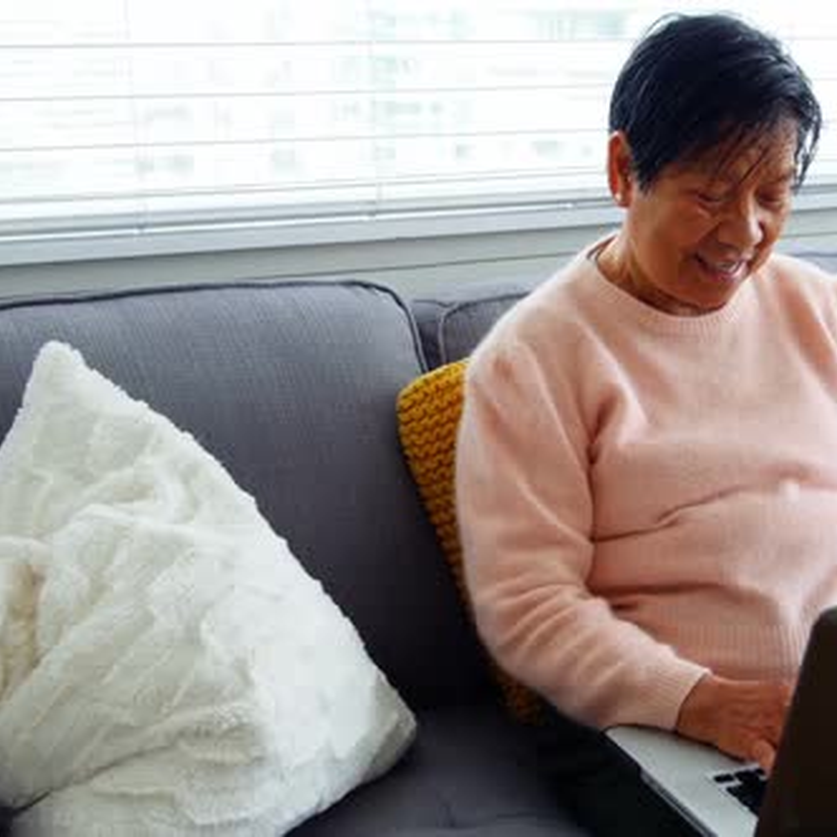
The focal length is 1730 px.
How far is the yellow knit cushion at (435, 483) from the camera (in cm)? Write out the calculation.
Endpoints: (444, 364), (517, 713)
True size ≈ 35.6 cm
Size in pixels = sqrt((517 - 444)^2 + (713 - 364)^2) = 357 px
Distance = focal length * true size / size in pixels = 1730 * 35.6 / 357 = 172.5 cm
